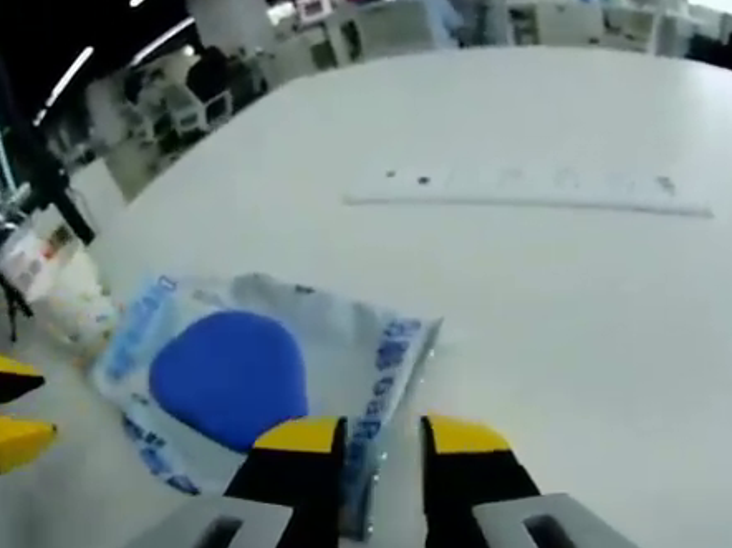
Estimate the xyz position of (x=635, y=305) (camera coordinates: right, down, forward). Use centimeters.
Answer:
(13.7, 1.7, 14.0)

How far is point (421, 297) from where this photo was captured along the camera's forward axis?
0.616 feet

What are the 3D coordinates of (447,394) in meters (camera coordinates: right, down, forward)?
(0.035, 0.053, 0.144)

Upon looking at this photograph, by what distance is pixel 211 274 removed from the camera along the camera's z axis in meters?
0.26

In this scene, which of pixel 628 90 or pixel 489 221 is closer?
pixel 489 221

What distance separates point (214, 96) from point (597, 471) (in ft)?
10.73

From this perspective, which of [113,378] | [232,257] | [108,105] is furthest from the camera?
[108,105]

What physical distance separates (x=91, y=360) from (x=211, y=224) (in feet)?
0.58

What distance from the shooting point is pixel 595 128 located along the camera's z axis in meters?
0.27

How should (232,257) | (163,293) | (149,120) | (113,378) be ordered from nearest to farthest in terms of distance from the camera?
1. (113,378)
2. (163,293)
3. (232,257)
4. (149,120)

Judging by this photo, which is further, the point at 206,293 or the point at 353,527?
the point at 206,293

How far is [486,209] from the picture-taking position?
0.23m

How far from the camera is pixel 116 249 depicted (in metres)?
0.37

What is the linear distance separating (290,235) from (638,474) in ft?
0.87

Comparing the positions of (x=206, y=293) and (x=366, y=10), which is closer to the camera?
(x=206, y=293)

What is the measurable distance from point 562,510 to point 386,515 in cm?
8.1

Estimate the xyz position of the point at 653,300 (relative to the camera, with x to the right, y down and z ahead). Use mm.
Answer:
(149, 15, 138)

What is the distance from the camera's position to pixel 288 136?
0.45 metres

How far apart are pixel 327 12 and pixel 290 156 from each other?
307.5 centimetres

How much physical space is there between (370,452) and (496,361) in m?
0.07

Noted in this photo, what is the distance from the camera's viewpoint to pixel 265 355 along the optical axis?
0.17 meters

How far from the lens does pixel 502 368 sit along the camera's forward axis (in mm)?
145

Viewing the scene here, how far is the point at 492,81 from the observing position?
1.375ft
